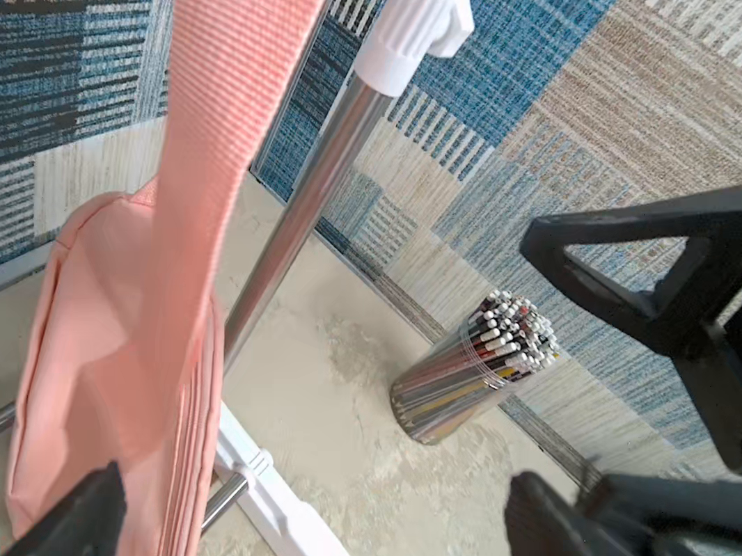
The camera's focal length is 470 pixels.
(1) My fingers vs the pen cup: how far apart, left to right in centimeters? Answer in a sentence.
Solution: I need to move sideways to line up with the pen cup, and the move is 16.1 centimetres to the right.
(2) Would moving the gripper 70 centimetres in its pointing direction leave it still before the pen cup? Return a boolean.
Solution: false
